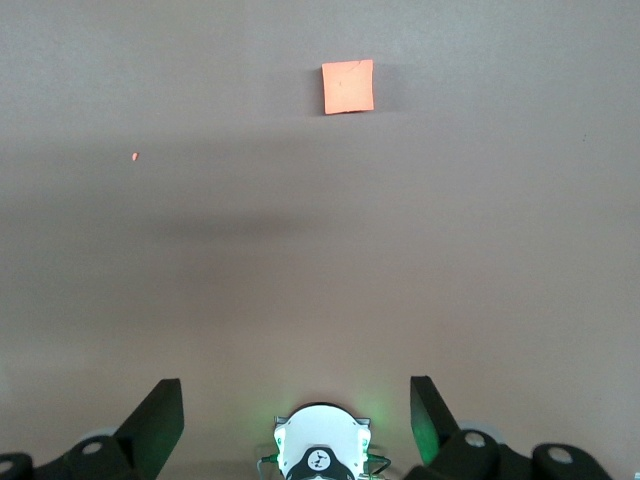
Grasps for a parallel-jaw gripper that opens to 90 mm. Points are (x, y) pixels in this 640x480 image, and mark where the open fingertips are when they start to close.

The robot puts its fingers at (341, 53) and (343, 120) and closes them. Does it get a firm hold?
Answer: Yes

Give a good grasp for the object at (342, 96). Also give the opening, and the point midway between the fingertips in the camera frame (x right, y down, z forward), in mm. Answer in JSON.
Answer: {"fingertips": [[317, 89], [378, 84]], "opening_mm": 81, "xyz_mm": [34, -207, 516]}

